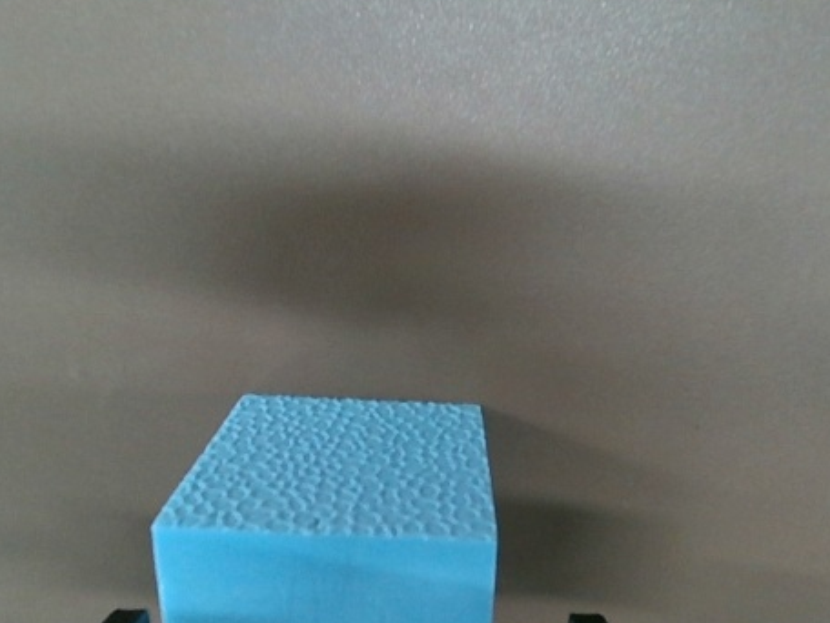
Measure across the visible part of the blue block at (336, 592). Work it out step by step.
True size ≈ 5.8 cm
Edges: (159, 592), (492, 592)
Apparent size = 492 - 159 = 333 px
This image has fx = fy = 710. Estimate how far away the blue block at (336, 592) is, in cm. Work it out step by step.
Depth = focal length * true size / apparent size = 710 * 5.8 / 333 = 12.4 cm
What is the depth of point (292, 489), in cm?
13.4
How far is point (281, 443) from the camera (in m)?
0.153
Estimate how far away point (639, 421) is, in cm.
17.3
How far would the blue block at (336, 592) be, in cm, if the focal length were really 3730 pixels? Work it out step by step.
Depth = focal length * true size / apparent size = 3730 * 5.8 / 333 = 65.0 cm
